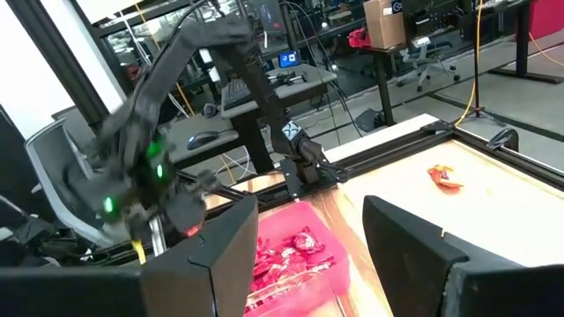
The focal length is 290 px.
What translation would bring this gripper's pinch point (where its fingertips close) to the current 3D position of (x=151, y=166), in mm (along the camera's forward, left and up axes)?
(337, 224, 5)

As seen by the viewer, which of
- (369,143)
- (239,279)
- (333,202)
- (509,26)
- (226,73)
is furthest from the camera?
(509,26)

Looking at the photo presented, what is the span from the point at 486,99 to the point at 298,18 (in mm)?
2156

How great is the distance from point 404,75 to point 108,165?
12.738ft

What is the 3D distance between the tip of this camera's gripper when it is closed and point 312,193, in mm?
581

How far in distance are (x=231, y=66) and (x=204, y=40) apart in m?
0.08

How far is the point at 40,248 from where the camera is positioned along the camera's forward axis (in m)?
0.62

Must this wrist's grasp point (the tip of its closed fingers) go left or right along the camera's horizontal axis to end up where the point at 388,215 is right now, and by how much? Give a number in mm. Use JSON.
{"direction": "right", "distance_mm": 20}

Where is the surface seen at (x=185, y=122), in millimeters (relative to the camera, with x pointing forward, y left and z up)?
(1504, 538, 188)

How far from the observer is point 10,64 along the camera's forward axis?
2119 mm

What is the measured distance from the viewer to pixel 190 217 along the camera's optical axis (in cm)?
48.9

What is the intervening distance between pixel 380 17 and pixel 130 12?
263.7 cm

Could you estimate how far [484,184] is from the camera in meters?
0.54

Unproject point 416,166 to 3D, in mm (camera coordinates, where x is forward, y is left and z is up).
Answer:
(656, -296, -19)

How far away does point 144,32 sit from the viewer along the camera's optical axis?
3166 mm

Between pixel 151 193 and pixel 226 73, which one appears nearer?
pixel 151 193

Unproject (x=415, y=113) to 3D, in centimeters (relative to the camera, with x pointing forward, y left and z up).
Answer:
(285.3, -128.0, 45.3)

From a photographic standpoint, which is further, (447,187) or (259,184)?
(259,184)

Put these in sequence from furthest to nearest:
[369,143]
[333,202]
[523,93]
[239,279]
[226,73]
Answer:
[523,93]
[226,73]
[369,143]
[333,202]
[239,279]

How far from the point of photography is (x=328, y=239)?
508 mm

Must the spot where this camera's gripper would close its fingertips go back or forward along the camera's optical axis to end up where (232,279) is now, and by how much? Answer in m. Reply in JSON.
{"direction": "back", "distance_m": 0.037}

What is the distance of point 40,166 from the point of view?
1346 millimetres

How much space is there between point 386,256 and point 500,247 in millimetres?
448

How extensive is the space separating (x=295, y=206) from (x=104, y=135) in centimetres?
33.8

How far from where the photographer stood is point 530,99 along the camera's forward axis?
7.837ft

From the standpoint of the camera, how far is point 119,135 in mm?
407

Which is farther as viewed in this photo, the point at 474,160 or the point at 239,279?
the point at 474,160
